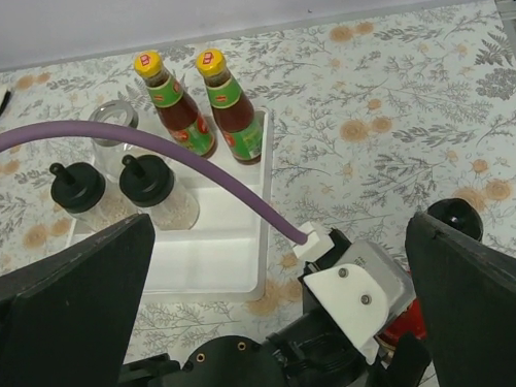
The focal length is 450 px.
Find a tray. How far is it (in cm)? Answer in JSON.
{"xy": [209, 257], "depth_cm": 58.4}
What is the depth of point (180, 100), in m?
0.57
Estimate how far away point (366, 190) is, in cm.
59.0
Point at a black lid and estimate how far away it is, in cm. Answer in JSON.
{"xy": [145, 175], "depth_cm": 53.1}
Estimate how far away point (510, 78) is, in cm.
63.4
